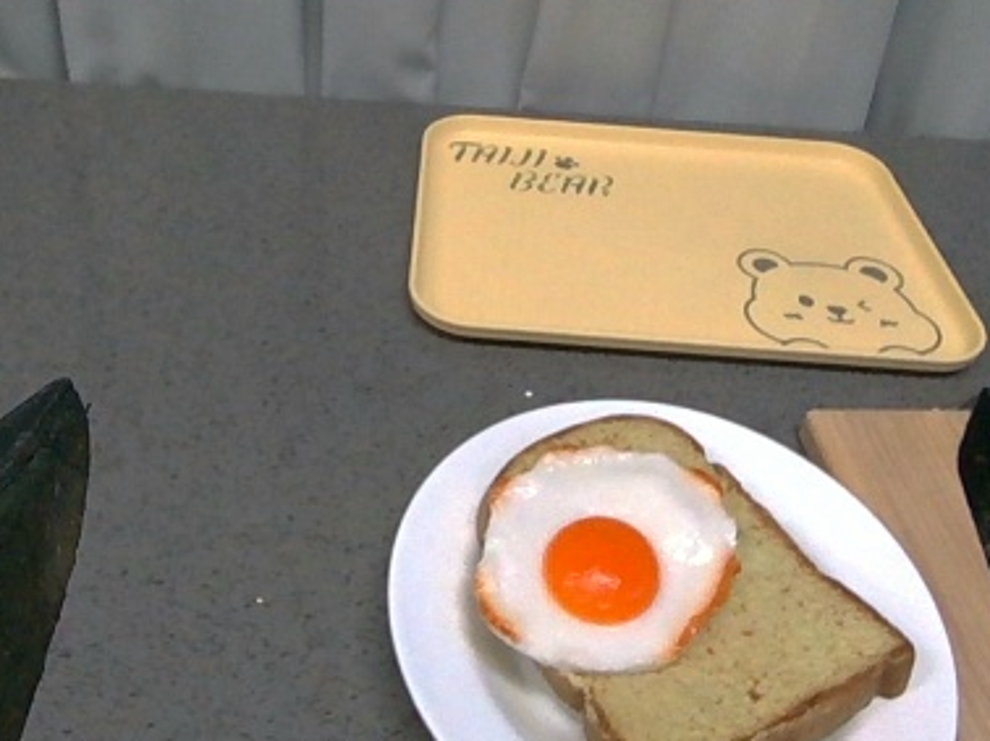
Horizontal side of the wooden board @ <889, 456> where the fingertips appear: left
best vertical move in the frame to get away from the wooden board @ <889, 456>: up
